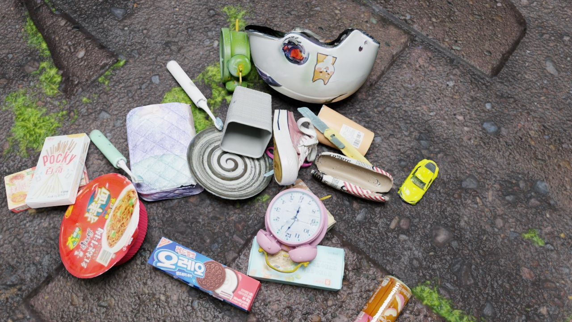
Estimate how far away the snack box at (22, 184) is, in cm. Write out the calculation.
Opposite edges: (6, 195), (86, 170)
Actual size ≈ 17.1 cm
Apparent size = √((86 - 6)² + (195 - 170)²) = 84 px
Focal length ≈ 410 px
Distance = focal length · actual size / apparent size = 410 · 17.1 / 84 = 83.5 cm
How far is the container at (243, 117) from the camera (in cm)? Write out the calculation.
Opposite edges: (257, 90), (241, 155)
Actual size ≈ 13.6 cm
Apparent size = √((257 - 241)² + (155 - 90)²) = 67 px
Distance = focal length · actual size / apparent size = 410 · 13.6 / 67 = 83.2 cm
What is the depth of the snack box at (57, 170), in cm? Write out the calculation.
Opposite edges: (70, 134), (48, 206)
Actual size ≈ 14.9 cm
Apparent size = √((70 - 48)² + (206 - 134)²) = 75 px
Distance = focal length · actual size / apparent size = 410 · 14.9 / 75 = 81.5 cm
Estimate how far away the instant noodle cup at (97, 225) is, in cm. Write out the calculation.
Opposite edges: (103, 174), (103, 273)
Actual size ≈ 18.3 cm
Apparent size = 273 - 174 = 99 px
Distance = focal length · actual size / apparent size = 410 · 18.3 / 99 = 75.8 cm
